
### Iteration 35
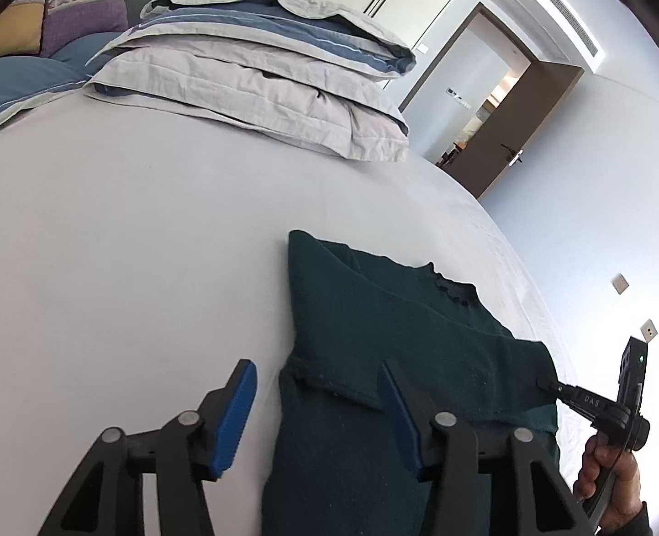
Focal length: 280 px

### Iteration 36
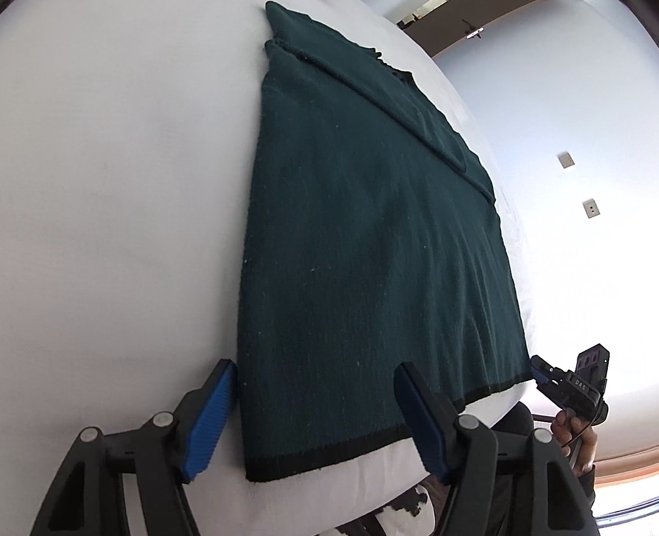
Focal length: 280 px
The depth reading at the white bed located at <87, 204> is 3.7 inches.
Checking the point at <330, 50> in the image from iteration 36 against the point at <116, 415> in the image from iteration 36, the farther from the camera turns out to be the point at <330, 50> in the image from iteration 36.
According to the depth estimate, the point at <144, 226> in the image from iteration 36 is 4.4 inches from the camera.
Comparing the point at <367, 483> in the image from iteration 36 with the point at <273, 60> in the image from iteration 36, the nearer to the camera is the point at <367, 483> in the image from iteration 36.
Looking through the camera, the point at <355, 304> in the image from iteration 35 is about 10.3 inches away.
